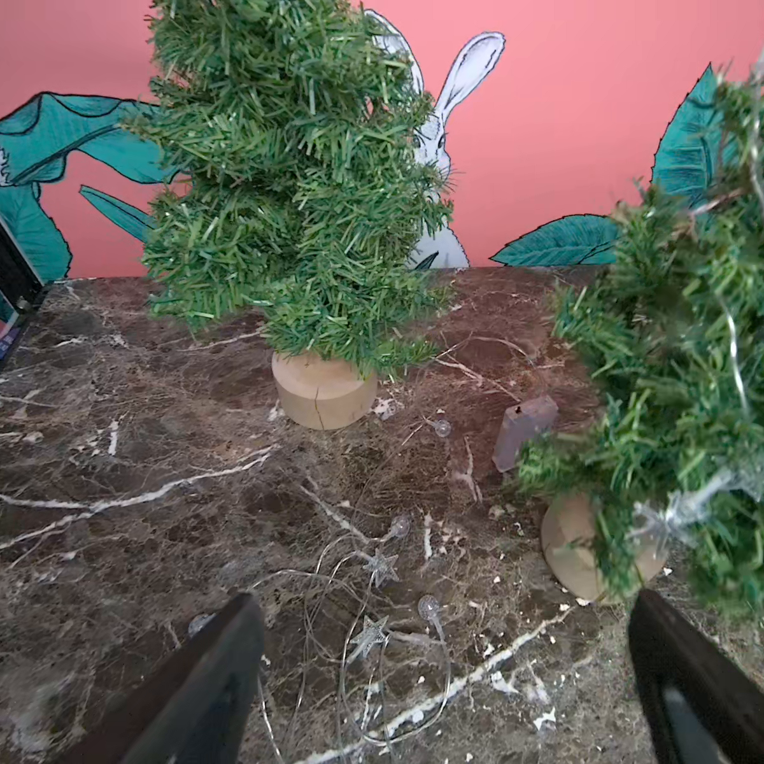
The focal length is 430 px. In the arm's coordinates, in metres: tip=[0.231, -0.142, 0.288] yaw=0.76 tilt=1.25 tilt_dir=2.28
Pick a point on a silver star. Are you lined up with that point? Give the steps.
Silver star: pixel (370, 638)
Spot straight below the gripper: (387, 752)
Gap right in the image ~ -0.019 m
Gap up in the image ~ 0.065 m
Image right, in the arm's axes = (cos(yaw), sin(yaw)) = (cos(0.76), sin(0.76)) = (0.725, 0.689)
Image up, in the arm's axes = (-sin(yaw), cos(yaw)) = (-0.689, 0.725)
Move = gap right * image right + gap up * image up = -0.019 * (0.725, 0.689) + 0.065 * (-0.689, 0.725) = (-0.059, 0.034) m
Target = tip + move = (0.231, -0.142) + (-0.059, 0.034) = (0.172, -0.108) m
Distance to move = sqrt((-0.059)**2 + 0.034**2) = 0.068 m
Lined up (within 0.02 m)? 0.068 >= 0.02, so no
